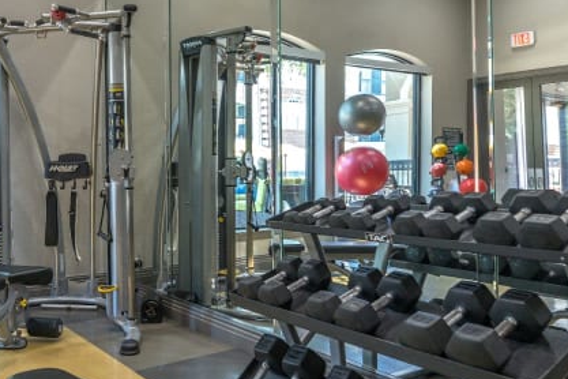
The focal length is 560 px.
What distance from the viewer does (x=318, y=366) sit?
218cm

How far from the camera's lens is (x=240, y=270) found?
4.17 m

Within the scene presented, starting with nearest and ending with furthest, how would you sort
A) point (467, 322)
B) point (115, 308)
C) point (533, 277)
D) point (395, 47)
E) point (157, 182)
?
point (467, 322) < point (533, 277) < point (395, 47) < point (115, 308) < point (157, 182)

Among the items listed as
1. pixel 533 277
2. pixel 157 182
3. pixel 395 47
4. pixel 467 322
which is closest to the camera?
pixel 467 322

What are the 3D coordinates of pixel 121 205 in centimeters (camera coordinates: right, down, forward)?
(-117, 11, 382)

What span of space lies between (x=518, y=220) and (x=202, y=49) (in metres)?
2.90

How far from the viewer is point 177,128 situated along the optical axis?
4358mm

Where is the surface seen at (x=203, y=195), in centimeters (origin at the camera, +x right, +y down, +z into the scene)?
(-63, 5, 414)

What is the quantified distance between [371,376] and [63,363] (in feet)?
6.39

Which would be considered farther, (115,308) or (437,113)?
(115,308)

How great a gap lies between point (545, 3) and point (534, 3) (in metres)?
0.04

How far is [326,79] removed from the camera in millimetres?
3349

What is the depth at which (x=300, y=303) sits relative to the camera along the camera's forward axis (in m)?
2.06

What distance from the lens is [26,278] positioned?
127 inches

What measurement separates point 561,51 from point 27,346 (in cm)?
331

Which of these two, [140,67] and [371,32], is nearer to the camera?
[371,32]

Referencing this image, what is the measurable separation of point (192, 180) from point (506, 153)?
2355 millimetres

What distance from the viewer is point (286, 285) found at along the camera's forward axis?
7.01ft

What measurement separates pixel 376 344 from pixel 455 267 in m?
0.95

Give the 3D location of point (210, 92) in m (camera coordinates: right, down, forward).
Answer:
(-0.57, -0.71, 4.09)

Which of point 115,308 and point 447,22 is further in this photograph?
point 115,308

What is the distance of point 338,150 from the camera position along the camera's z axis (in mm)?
3305

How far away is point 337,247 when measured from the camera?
323cm
